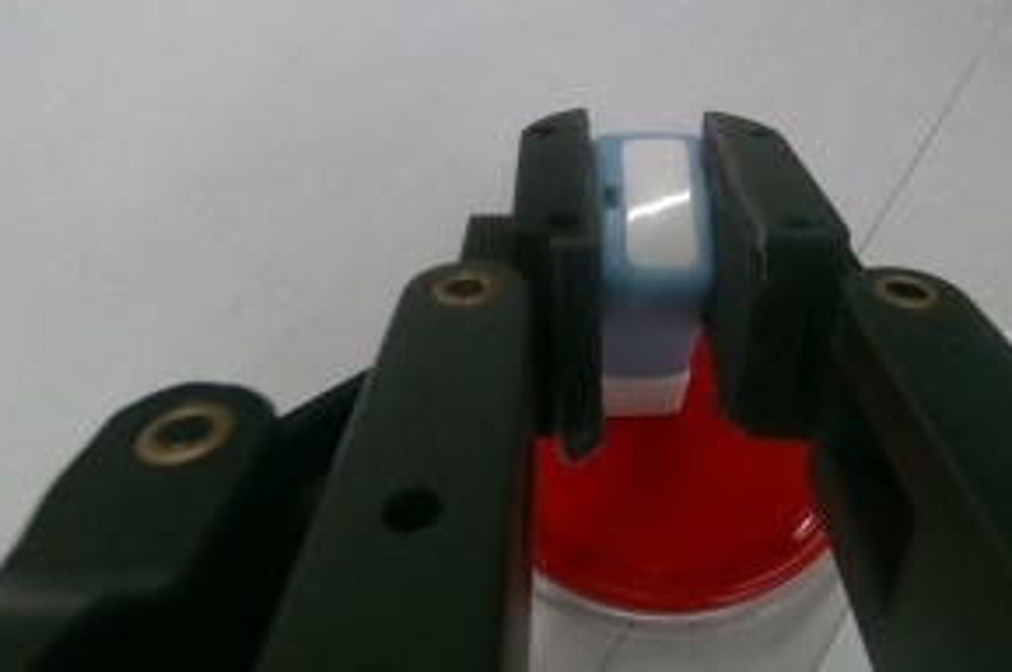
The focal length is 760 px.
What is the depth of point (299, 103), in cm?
17.6
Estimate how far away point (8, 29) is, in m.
0.185
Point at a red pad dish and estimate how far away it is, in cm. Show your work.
Position in the image: (677, 523)
Endpoints: (616, 418), (730, 603)
Size in the image = sqrt((730 - 616)^2 + (603 - 418)^2) = 217 px
Actual size: about 3.3 cm
Depth = focal length * actual size / size in the image = 760 * 3.3 / 217 = 11.6 cm
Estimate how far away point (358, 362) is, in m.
0.146
